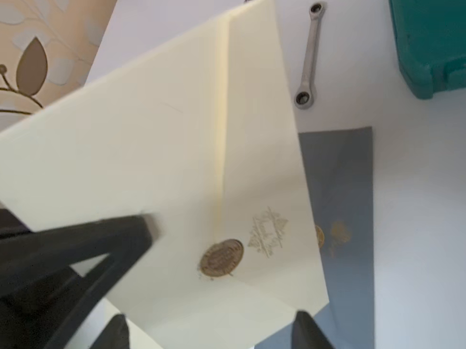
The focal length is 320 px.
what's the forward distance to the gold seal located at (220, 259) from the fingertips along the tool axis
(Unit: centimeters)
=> 7.2 centimeters
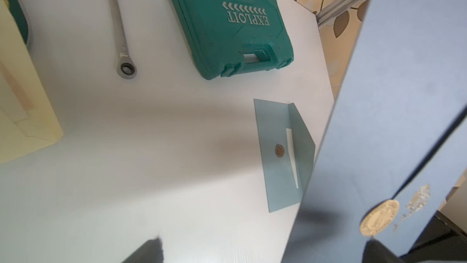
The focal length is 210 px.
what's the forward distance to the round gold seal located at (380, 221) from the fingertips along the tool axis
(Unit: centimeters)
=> 2.0 centimeters
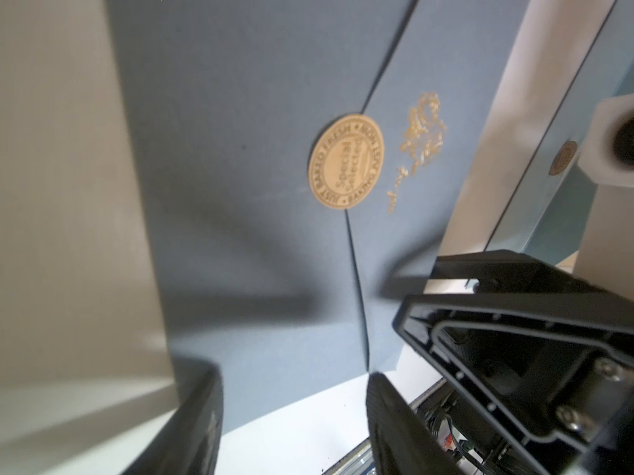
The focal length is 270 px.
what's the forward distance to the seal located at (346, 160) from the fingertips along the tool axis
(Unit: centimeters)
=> 2.0 centimeters
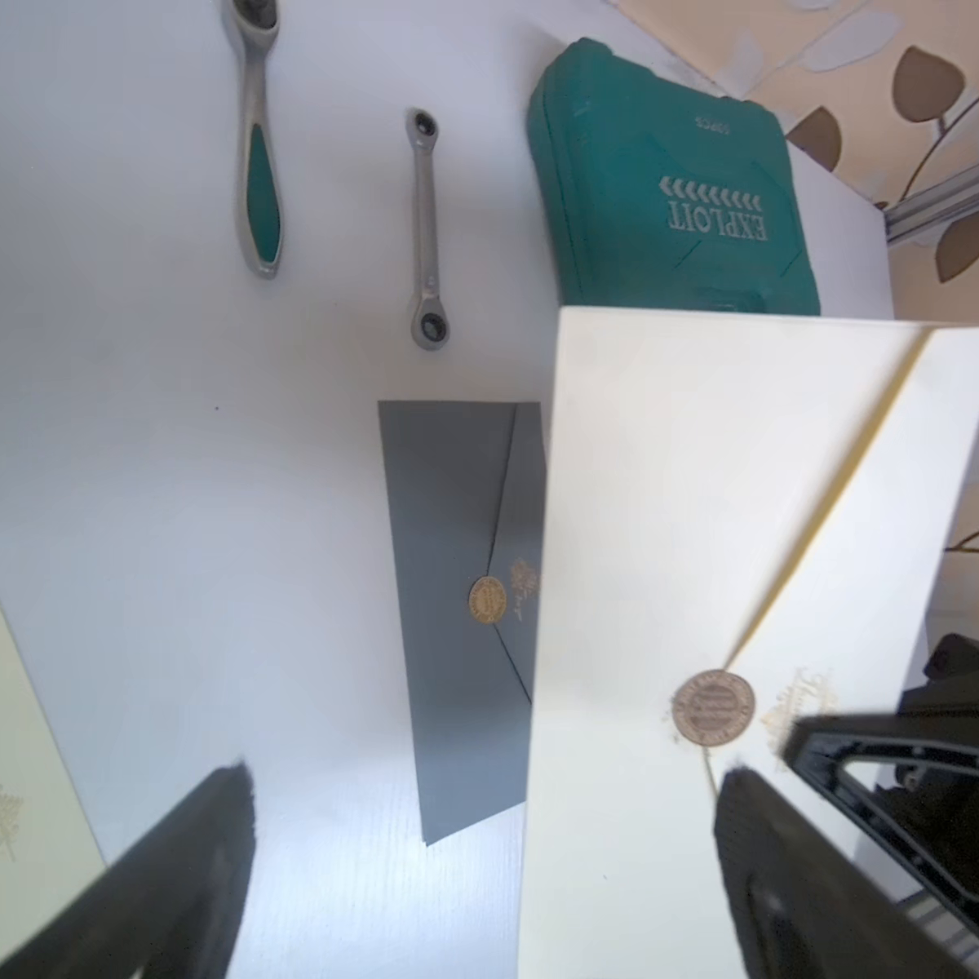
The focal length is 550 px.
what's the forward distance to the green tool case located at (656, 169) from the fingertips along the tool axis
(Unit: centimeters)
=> 35.5 centimeters
